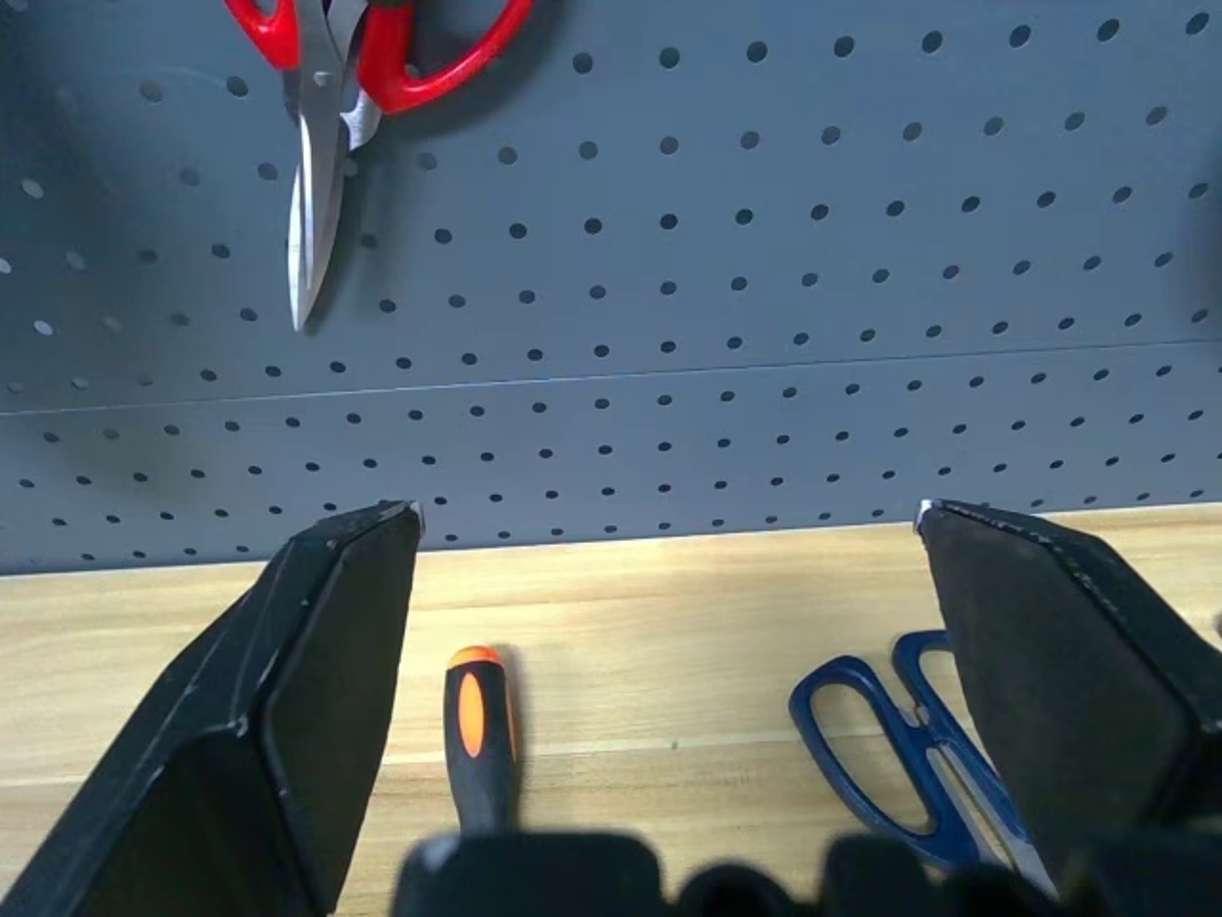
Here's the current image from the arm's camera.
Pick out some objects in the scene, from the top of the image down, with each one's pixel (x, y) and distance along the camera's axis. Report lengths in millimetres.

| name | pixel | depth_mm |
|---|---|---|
| red handled scissors | [316, 39] | 177 |
| gray metal pegboard | [686, 191] | 230 |
| gray metal pegboard | [640, 455] | 310 |
| black and orange screwdriver | [478, 717] | 260 |
| blue handled scissors | [925, 749] | 258 |

